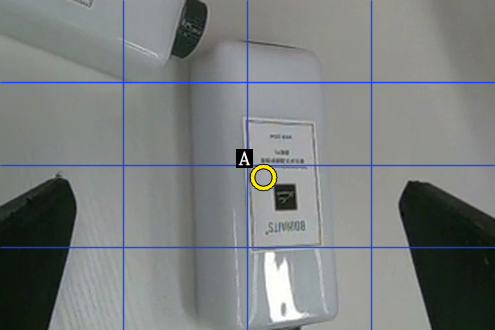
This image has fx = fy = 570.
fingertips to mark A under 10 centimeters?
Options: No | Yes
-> No
